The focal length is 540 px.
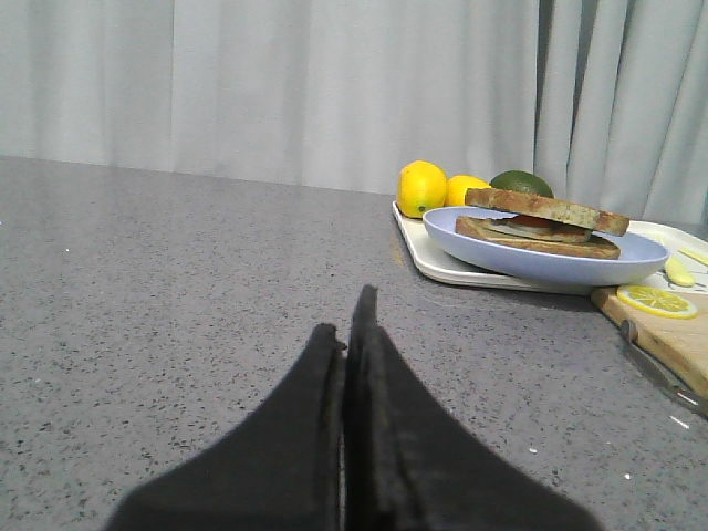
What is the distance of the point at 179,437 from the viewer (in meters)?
0.253

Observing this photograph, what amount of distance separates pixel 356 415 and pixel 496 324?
12.91 inches

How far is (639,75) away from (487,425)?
0.667 m

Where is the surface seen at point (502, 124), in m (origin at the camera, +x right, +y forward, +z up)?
(0.210, 0.772, 0.165)

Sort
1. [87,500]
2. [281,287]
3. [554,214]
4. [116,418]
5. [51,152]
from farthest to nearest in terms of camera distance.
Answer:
1. [51,152]
2. [554,214]
3. [281,287]
4. [116,418]
5. [87,500]

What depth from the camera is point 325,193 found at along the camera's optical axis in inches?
30.39

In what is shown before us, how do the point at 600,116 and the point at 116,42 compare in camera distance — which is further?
the point at 600,116

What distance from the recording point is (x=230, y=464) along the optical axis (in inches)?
2.57

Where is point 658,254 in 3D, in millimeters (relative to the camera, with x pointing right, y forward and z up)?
(272, 490, -13)

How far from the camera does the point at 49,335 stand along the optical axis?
32.7 cm

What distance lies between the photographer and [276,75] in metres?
0.739

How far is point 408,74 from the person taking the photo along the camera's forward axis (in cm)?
74.7

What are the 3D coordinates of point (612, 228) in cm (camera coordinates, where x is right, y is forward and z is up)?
(23.4, 49.6, 1.1)

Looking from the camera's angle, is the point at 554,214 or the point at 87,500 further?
the point at 554,214

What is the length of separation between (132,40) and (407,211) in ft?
1.397

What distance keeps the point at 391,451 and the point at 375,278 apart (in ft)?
1.315

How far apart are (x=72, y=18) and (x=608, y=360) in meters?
0.732

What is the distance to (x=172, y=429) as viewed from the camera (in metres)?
0.257

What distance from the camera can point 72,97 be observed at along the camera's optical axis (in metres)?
0.739

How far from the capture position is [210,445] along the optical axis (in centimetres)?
24.8

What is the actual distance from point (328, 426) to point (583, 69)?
0.804 meters

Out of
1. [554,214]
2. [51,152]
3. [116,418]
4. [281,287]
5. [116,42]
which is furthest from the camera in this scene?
[51,152]
